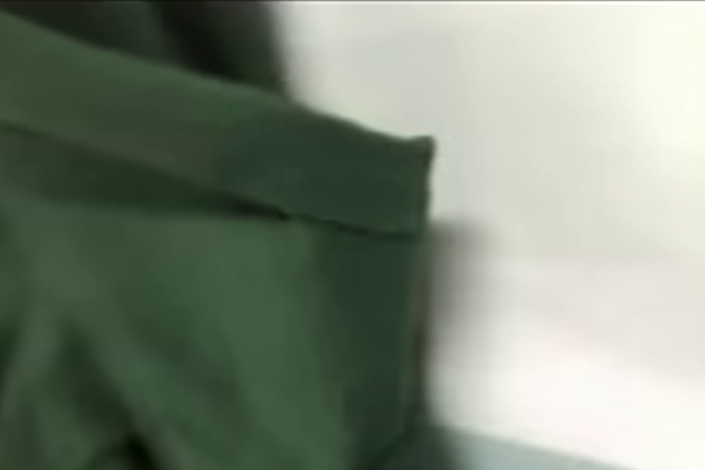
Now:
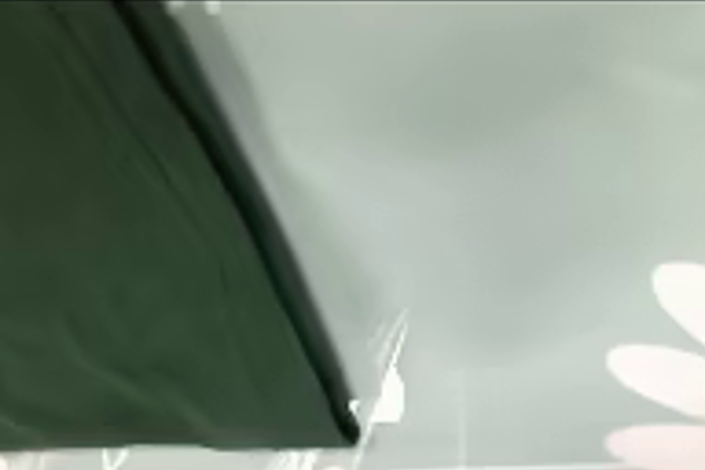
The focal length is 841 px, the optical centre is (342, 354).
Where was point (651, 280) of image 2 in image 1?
out of view
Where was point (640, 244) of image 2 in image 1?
out of view
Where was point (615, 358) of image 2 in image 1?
out of view
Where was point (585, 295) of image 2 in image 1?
out of view
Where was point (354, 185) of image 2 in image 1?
out of view
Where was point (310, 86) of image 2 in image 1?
out of view
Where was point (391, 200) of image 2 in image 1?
out of view
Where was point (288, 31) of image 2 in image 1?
out of view
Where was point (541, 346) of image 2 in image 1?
out of view
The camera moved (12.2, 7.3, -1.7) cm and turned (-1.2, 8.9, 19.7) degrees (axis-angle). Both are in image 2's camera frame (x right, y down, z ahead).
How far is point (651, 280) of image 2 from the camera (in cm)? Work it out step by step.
In image 1: out of view, so can't triangulate
Estimated depth ≈ 16.6 cm
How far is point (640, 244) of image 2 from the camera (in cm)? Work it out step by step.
In image 1: out of view, so can't triangulate
Estimated depth ≈ 16.2 cm
